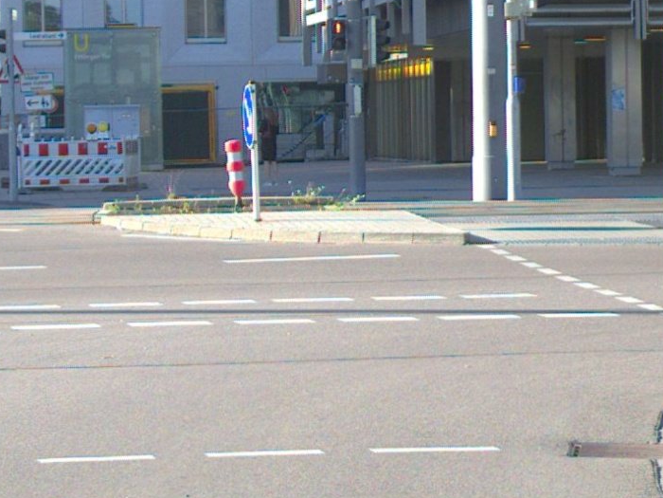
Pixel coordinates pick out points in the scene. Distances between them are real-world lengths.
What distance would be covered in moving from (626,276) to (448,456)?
463 inches

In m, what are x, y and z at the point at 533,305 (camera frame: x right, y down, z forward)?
(1.39, 0.39, 22.39)

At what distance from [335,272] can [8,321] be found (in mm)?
4778

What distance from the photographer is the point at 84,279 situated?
25.0 m

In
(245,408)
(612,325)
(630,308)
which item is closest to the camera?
(245,408)

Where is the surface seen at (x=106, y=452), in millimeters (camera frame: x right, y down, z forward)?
(-945, 850, 13667)

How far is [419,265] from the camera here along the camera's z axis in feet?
86.1

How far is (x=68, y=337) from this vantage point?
19.8 m

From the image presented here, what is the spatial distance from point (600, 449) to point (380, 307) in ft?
27.5

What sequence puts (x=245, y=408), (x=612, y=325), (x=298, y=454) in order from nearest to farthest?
(x=298, y=454), (x=245, y=408), (x=612, y=325)

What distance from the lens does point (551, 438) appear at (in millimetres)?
14090

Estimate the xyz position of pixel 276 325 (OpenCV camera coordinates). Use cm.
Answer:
(-35, 48, 2051)

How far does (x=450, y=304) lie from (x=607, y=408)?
7.16 meters

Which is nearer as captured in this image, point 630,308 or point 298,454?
point 298,454

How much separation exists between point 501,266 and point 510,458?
41.9 ft

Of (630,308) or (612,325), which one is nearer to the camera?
(612,325)

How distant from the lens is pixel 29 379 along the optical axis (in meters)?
17.1

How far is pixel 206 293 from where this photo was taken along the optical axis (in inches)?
932

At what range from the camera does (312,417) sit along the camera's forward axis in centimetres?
1492

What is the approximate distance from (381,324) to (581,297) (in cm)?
308

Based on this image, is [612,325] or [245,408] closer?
[245,408]

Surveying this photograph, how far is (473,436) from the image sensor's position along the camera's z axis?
14.3 meters

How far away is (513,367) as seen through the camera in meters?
17.7
